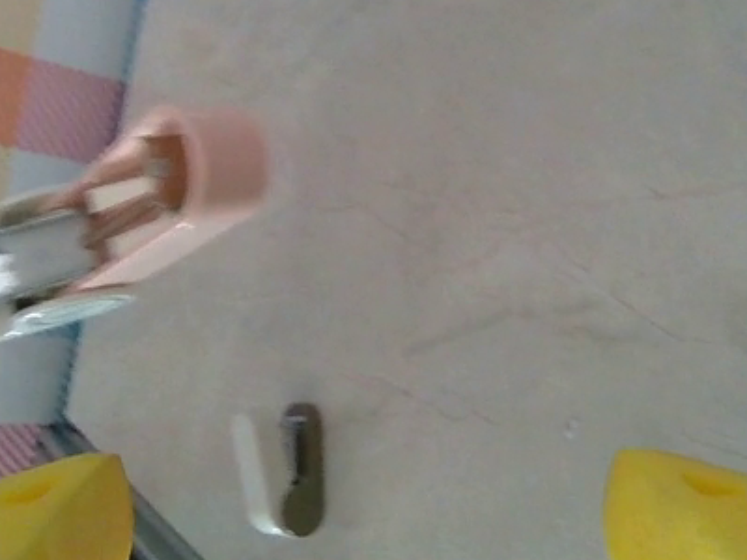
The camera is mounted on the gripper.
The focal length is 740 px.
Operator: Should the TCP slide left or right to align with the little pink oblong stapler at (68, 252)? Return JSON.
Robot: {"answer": "left"}
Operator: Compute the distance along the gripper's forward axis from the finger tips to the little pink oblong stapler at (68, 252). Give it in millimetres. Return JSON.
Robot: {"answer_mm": 70}
